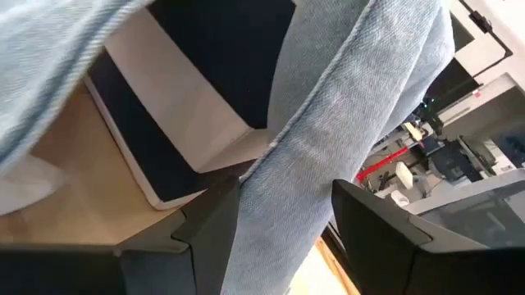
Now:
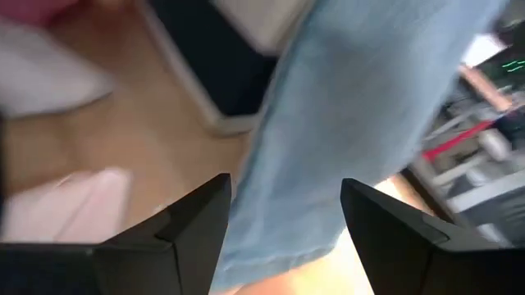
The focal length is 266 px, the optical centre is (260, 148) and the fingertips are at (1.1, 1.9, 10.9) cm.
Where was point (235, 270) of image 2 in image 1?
out of view
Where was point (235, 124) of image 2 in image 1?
[173, 203]
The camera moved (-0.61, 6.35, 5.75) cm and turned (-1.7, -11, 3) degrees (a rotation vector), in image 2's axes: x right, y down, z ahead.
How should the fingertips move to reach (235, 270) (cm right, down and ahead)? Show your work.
In image 1: out of view, so can't triangulate
Depth by eye ≈ 16.0 cm
Right of the camera = (x − centre x) × depth ÷ focal length = (235 − 260) × 16.0 ÷ 266 = -1.5 cm
Down from the camera = (y − centre y) × depth ÷ focal length = (270 − 148) × 16.0 ÷ 266 = 7.3 cm
Offset = (right, down, depth) − fingertips = (-1.5, 7.3, 16.0) − (1.1, 1.9, 10.9) = (-2.6, 5.4, 5.1) cm
Between the fingers? no
